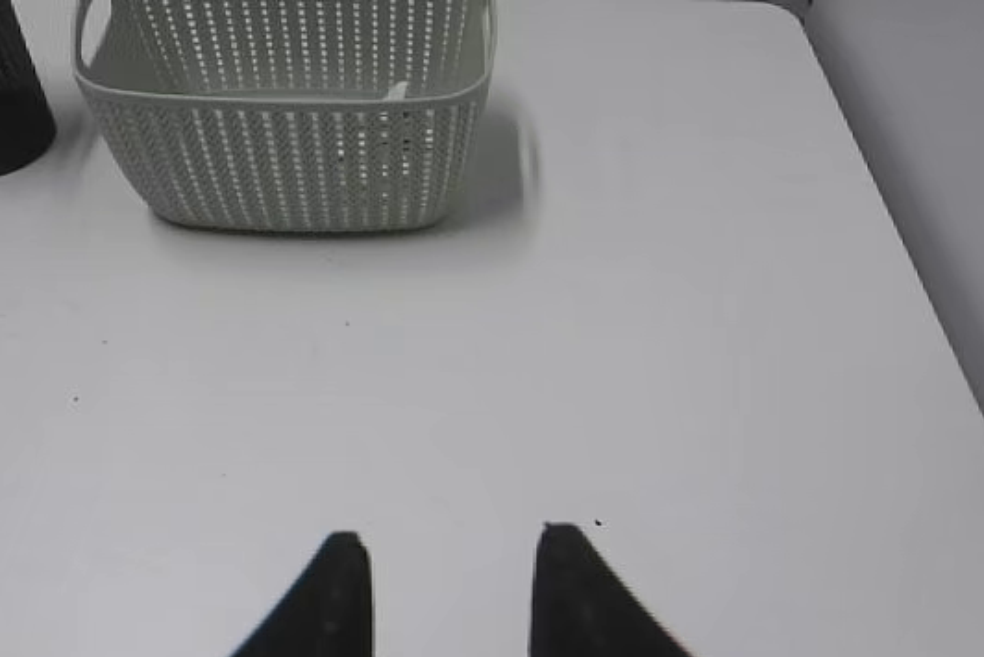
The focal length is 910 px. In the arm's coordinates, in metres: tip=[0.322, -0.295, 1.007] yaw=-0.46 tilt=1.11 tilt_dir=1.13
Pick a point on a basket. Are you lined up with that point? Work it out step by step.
Basket: pixel (287, 156)
Spot straight below the gripper: below the image
Error right in the image ≈ -0.080 m
Error up in the image ≈ 0.315 m
Image right, in the arm's axes = (cos(yaw), sin(yaw)) = (cos(-0.46), sin(-0.46)) = (0.896, -0.444)
Image up, in the arm's axes = (-sin(yaw), cos(yaw)) = (0.444, 0.896)
Move = error right × image right + error up × image up = -0.080 × (0.896, -0.444) + 0.315 × (0.444, 0.896) = (0.068, 0.318) m
Goal = tip + move = (0.322, -0.295) + (0.068, 0.318) = (0.390, 0.023) m
Length of the move = √(0.068² + 0.318²) = 0.325 m
Lined up (within 0.02 m)? 0.325 ≥ 0.02, so no
